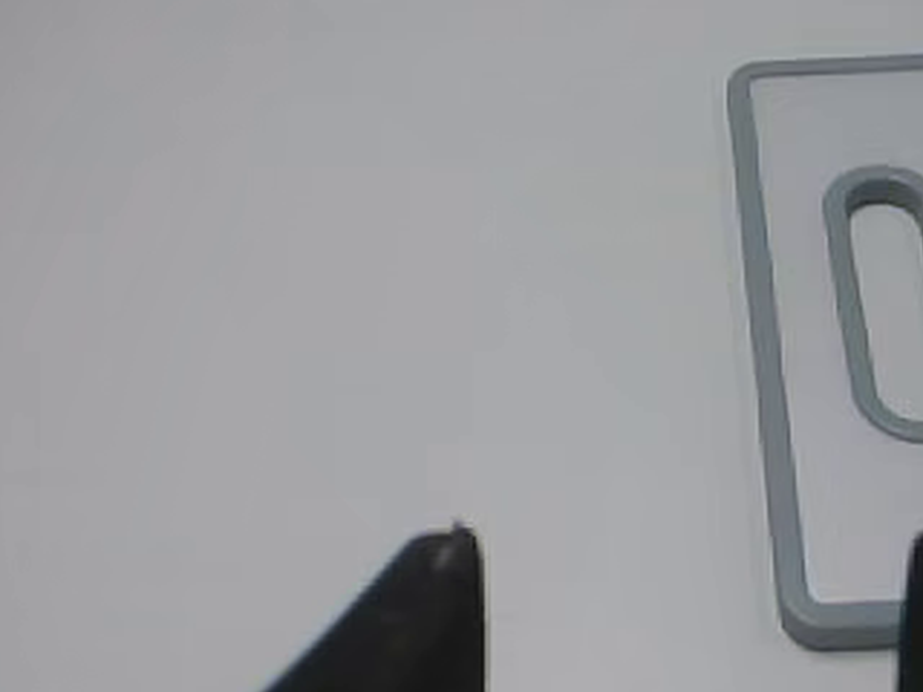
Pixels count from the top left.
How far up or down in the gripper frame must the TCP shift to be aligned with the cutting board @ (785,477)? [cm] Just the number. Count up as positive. -12.6
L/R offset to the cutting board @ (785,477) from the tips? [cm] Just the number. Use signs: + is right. +3.1
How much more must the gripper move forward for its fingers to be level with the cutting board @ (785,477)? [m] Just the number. 0.255
